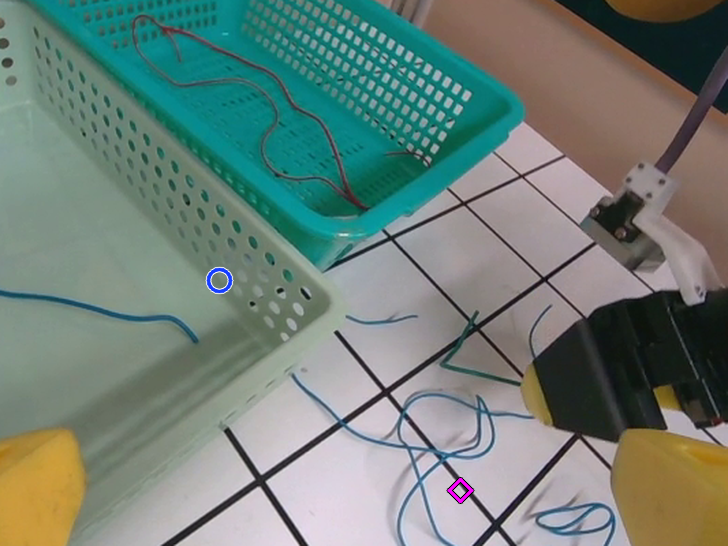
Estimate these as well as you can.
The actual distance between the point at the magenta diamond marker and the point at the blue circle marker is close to 20.0 centimetres.
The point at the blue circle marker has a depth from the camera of 35.3 centimetres.
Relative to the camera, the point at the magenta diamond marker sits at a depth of 32.9 centimetres.
